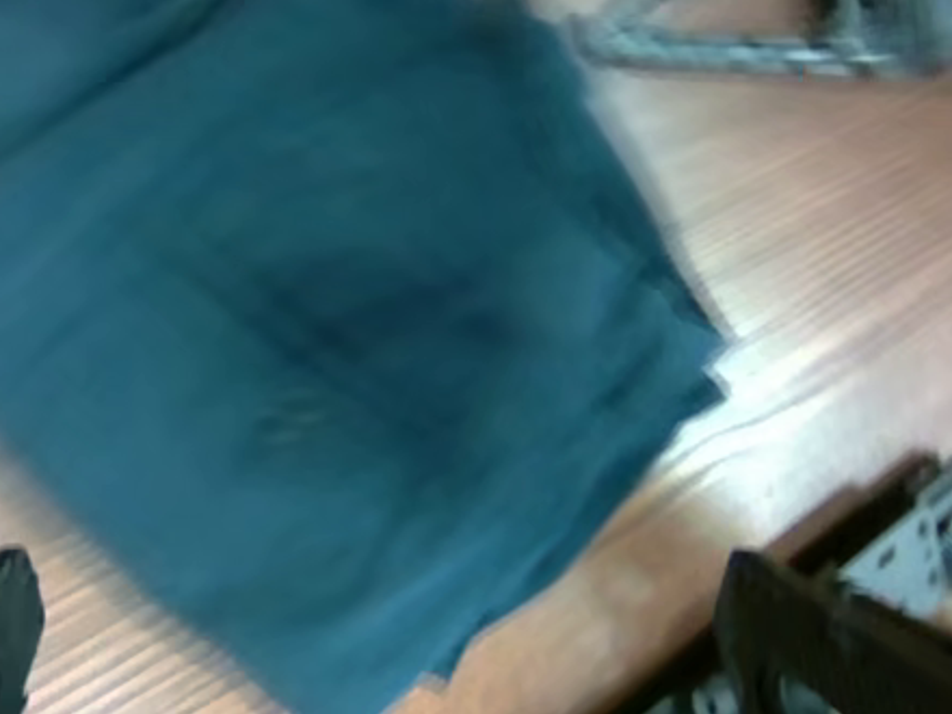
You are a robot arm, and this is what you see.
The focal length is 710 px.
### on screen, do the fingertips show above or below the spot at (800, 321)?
below

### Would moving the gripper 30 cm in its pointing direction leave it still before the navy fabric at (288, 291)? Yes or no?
no

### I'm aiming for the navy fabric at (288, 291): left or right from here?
left

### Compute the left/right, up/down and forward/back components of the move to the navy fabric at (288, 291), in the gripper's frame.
left: 3.8 cm, then down: 3.5 cm, then forward: 18.8 cm

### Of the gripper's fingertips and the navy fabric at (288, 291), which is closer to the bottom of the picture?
the gripper's fingertips

